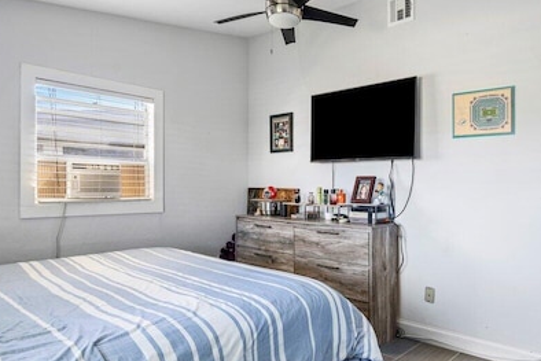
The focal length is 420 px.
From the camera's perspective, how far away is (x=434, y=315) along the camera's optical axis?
303 centimetres

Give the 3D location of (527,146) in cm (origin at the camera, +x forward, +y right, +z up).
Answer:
(252, 169, 23)

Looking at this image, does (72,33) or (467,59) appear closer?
(467,59)

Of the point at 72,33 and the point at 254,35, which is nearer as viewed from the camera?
the point at 72,33

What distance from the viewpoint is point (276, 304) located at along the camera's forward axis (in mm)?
1868

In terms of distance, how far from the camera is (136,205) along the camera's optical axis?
406 centimetres

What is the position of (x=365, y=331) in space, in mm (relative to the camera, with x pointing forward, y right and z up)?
(2136, 508, -797)

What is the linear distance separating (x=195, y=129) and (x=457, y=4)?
107 inches

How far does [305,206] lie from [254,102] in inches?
56.2

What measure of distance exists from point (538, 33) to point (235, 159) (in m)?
3.11

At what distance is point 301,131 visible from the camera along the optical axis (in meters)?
4.11

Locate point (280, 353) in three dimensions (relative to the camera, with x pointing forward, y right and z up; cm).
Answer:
(178, 5, -74)

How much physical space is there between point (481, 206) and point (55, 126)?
11.3 feet

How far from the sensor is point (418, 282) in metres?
3.13

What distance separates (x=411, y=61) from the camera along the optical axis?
10.5 ft

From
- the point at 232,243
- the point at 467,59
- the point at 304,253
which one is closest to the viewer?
the point at 467,59

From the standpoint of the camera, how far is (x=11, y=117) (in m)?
3.57

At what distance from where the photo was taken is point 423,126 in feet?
10.2

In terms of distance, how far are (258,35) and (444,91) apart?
2.33m

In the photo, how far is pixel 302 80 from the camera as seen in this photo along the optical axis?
4.09m

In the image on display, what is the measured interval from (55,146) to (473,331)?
3.61m

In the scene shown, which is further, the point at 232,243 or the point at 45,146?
the point at 232,243

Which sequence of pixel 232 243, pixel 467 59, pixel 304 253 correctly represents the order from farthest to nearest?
pixel 232 243 → pixel 304 253 → pixel 467 59
